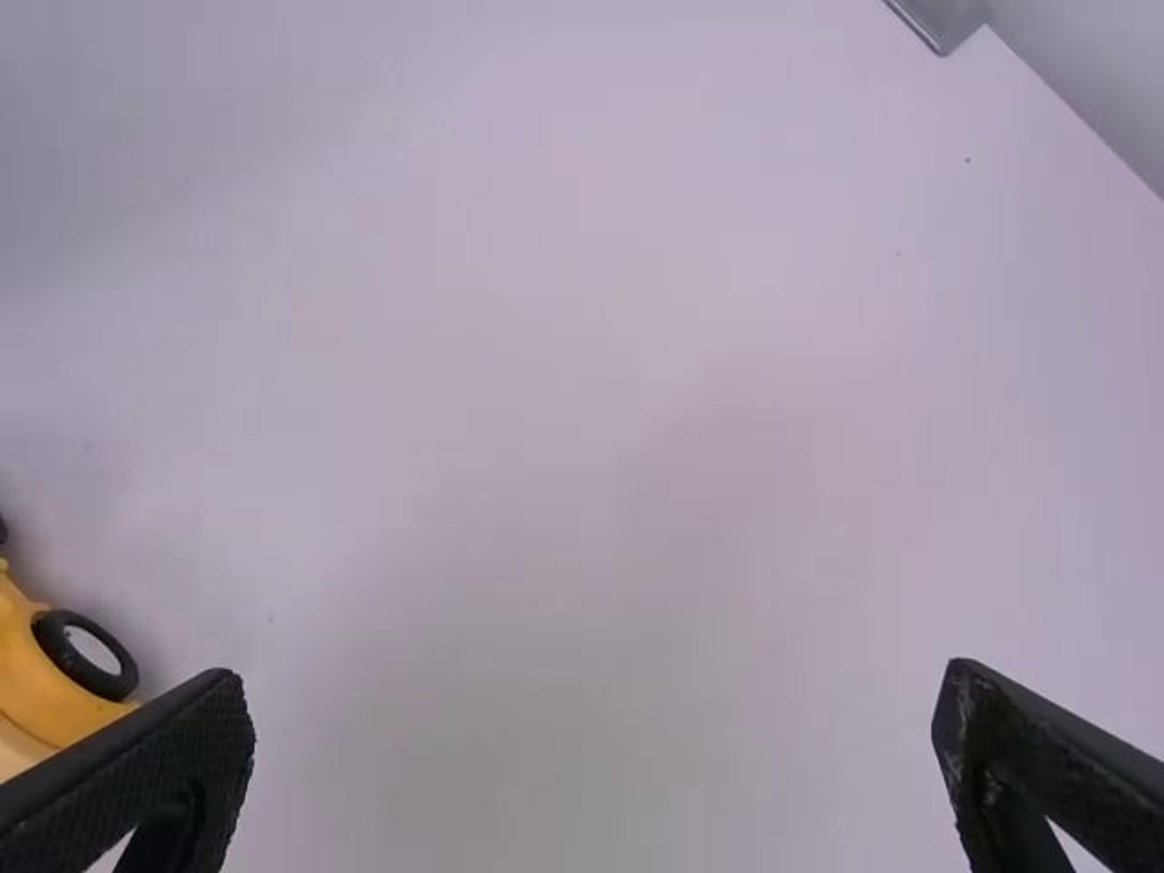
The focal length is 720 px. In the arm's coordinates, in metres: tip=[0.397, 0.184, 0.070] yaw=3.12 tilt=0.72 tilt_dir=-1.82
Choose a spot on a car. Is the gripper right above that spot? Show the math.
Car: at (66, 672)
Where the gripper would land: (514, 662)
Error right in the picture: about -0.100 m
Error up in the picture: about 0.001 m
Picture right, in the arm's axes = (cos(yaw), sin(yaw)) = (cos(3.12), sin(3.12)) = (-1.000, 0.022)
Picture up, in the arm's axes = (-sin(yaw), cos(yaw)) = (-0.022, -1.000)
Move = error right * picture right + error up * picture up = -0.100 * (-1.000, 0.022) + 0.001 * (-0.022, -1.000) = (0.100, -0.003) m
New position = tip + move = (0.397, 0.184) + (0.100, -0.003) = (0.497, 0.181) m
Length of the move = sqrt(0.100^2 + (-0.003)^2) = 0.100 m
Lined up (within 0.02 m)? 0.100 >= 0.02, so no
